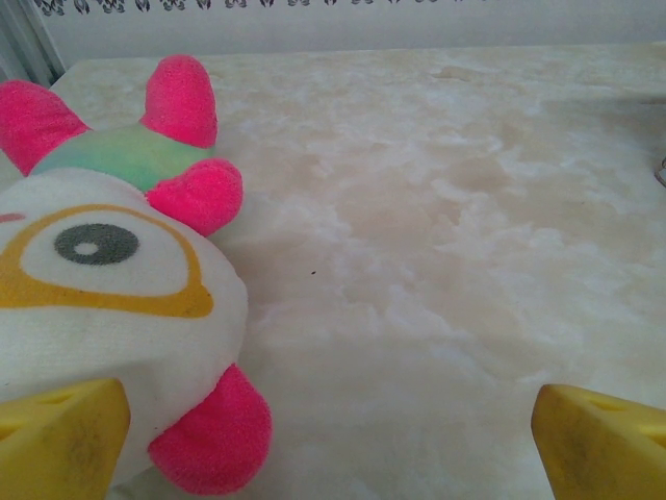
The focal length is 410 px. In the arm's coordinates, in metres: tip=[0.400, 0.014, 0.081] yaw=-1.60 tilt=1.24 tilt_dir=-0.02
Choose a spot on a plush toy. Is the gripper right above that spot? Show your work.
Plush toy: at (114, 260)
Where the gripper would land: (330, 489)
Offset right in the picture ≈ -0.063 m
Offset up in the picture ≈ 0.040 m
Picture right, in the arm's axes = (cos(yaw), sin(yaw)) = (cos(-1.60), sin(-1.60)) = (-0.029, -1.000)
Picture up, in the arm's axes = (-sin(yaw), cos(yaw)) = (1.000, -0.029)
Move = offset right × picture right + offset up × picture up = -0.063 × (-0.029, -1.000) + 0.040 × (1.000, -0.029) = (0.042, 0.062) m
Goal = tip + move = (0.400, 0.014) + (0.042, 0.062) = (0.442, 0.076) m
Length of the move = √(0.042² + 0.062²) = 0.075 m
Lined up (within 0.02 m)? 0.075 ≥ 0.02, so no
